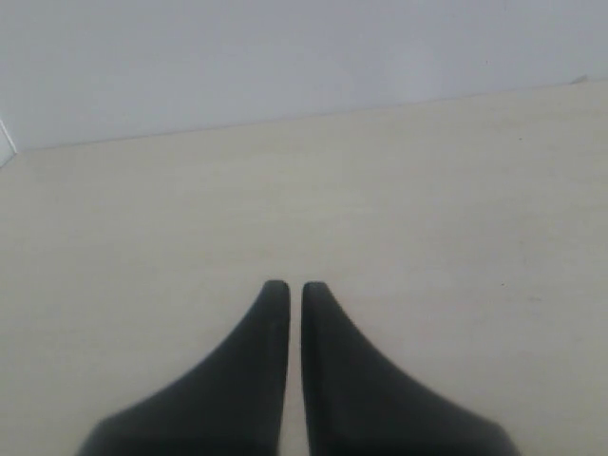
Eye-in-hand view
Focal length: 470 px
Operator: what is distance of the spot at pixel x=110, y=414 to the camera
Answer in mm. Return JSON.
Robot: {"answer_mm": 308}
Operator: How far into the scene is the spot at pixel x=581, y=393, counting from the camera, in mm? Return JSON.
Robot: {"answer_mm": 278}
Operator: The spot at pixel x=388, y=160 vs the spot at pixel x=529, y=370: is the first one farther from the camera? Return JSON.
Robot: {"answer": true}
